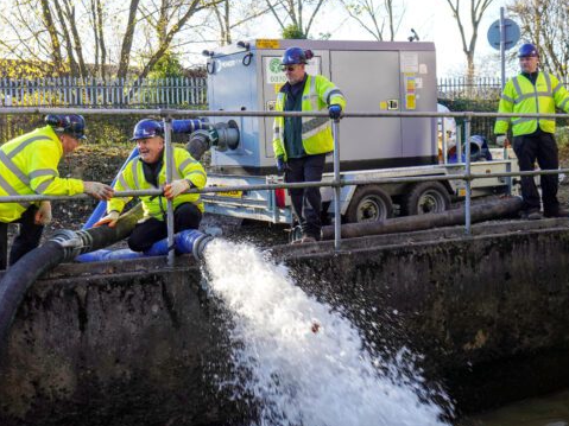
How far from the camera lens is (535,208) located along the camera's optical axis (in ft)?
24.8

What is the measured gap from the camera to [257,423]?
4.64 meters

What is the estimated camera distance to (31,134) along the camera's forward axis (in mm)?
4845

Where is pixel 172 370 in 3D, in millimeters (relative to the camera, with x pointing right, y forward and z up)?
(-686, 4415, -970)

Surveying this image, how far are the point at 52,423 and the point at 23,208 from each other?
159 cm

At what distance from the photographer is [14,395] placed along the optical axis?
3925 millimetres

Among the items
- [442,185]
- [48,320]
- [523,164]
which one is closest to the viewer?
[48,320]

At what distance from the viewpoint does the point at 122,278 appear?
4281 millimetres

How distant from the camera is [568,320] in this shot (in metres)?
6.20

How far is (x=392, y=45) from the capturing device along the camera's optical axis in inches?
387

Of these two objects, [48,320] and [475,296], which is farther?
[475,296]

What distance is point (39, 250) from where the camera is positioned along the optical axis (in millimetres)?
4108

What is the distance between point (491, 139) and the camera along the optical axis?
20794 mm

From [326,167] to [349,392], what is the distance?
194 inches

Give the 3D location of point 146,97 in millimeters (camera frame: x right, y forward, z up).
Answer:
(-3679, 19153, 3077)

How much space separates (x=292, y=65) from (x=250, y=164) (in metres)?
3.06

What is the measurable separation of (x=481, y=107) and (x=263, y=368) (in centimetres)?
2011

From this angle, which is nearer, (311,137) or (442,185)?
(311,137)

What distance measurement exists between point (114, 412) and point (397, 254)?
231cm

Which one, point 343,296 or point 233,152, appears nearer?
point 343,296

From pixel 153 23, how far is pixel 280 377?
1610 cm

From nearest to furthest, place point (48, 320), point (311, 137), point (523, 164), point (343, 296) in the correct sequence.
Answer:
point (48, 320) < point (343, 296) < point (311, 137) < point (523, 164)

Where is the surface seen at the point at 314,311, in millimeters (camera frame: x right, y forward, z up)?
(199, 4840, -661)
